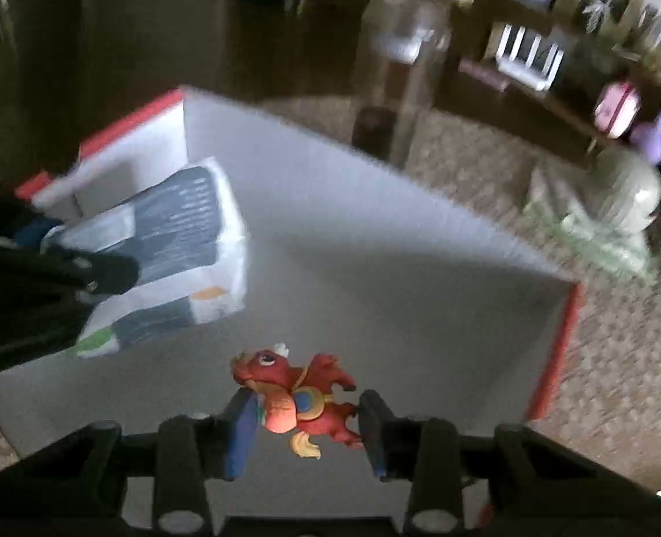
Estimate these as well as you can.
The round speckled table @ (609,365) has a depth from the camera of 12 in.
The spot at (90,441) has a depth from the camera of 3 in.
The spot at (160,243) has a depth from the camera of 7 in.
The spot at (272,395) has a depth from the camera of 5 in.
The spot at (202,331) has a depth from the camera of 11 in.
